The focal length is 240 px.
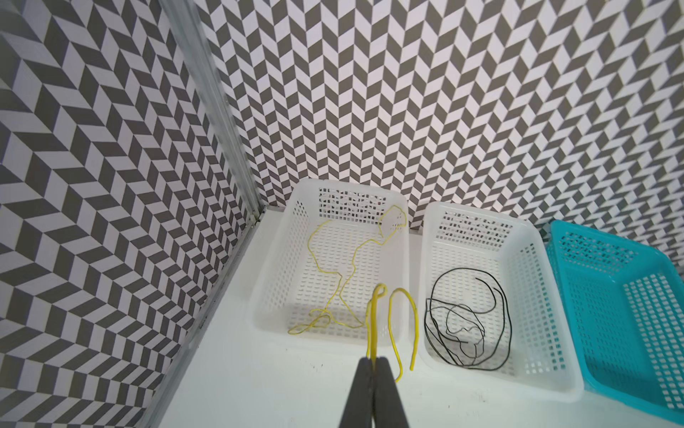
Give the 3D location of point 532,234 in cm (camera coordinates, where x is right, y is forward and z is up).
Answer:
(37.9, 54.9, -0.4)

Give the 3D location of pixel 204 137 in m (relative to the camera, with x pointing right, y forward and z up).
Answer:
(-0.301, 0.442, 0.163)

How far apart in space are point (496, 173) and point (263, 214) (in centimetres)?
59.3

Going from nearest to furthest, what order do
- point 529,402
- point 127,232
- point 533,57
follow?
point 127,232 < point 533,57 < point 529,402

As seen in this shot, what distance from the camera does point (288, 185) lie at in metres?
0.630

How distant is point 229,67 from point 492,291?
27.73 inches

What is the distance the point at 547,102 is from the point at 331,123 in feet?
1.310

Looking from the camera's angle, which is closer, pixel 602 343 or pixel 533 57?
pixel 533 57

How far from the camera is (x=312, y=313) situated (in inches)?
19.60

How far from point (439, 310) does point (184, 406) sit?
493 millimetres

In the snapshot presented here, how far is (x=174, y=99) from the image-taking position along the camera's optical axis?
0.364 m

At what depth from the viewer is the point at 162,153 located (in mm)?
367

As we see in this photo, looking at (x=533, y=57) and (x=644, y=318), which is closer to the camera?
(x=533, y=57)

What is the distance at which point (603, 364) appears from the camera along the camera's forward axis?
498 millimetres

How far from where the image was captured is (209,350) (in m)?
0.444

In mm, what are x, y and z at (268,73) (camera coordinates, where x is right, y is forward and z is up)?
(-187, 457, 283)

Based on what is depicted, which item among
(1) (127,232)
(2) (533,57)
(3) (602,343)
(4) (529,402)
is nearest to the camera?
(1) (127,232)

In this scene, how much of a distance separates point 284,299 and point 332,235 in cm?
19.5

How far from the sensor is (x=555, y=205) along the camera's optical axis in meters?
0.564

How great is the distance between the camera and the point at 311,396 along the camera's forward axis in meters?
0.417

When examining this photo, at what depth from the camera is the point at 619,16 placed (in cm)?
33.2

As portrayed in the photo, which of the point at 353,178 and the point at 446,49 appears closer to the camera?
the point at 446,49

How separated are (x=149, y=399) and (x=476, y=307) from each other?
66.1 cm
